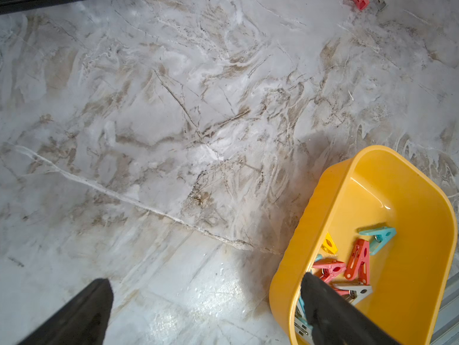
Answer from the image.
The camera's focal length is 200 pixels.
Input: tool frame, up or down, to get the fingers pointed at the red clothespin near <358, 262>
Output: In the gripper frame, pointing straight at the red clothespin near <358, 262> requires the gripper to move down.
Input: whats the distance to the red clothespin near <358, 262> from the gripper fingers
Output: The gap between the jaw tips and the red clothespin near <358, 262> is about 27.6 centimeters.
